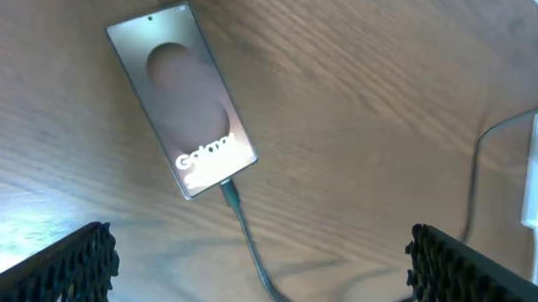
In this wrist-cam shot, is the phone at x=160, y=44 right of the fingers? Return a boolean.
False
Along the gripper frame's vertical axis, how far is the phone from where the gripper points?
Up: 1.4 centimetres.
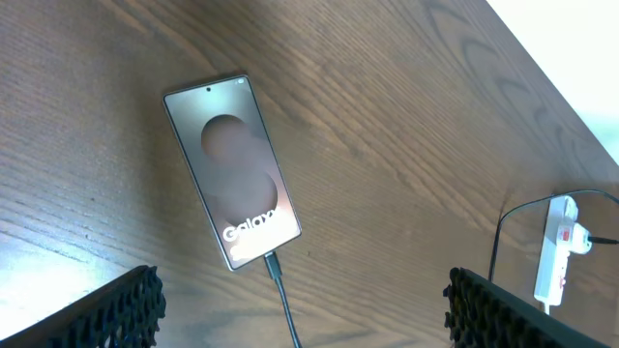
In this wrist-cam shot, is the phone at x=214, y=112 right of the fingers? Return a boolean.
False
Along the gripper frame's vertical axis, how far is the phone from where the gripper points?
Up: 0.1 centimetres.
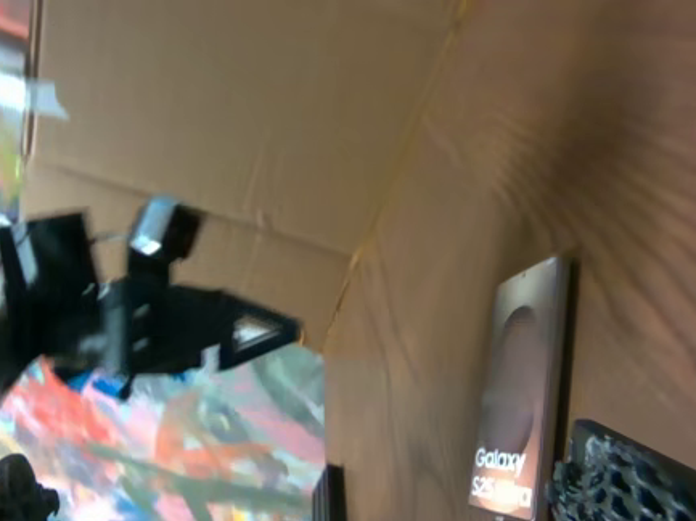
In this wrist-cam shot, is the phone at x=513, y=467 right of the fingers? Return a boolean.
True
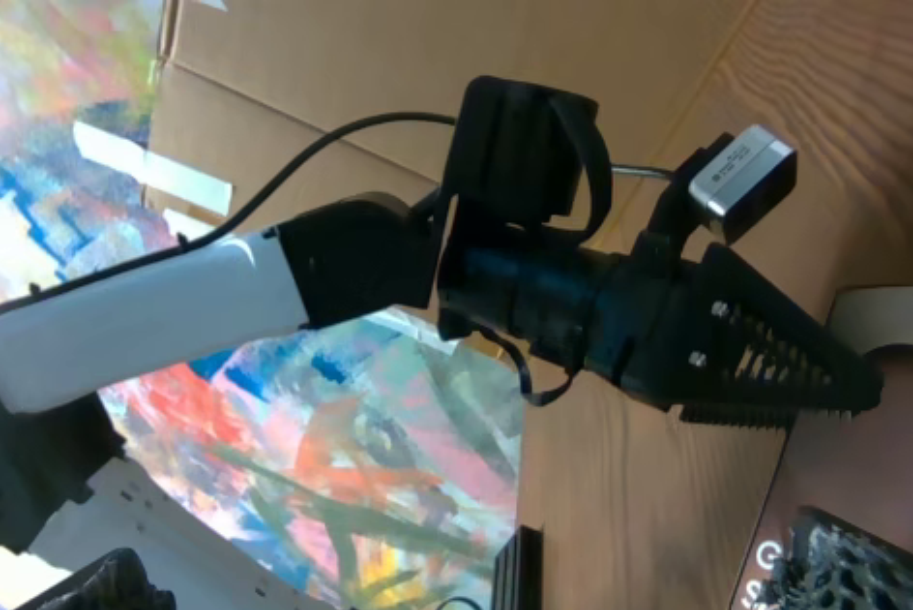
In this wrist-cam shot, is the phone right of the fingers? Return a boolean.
True
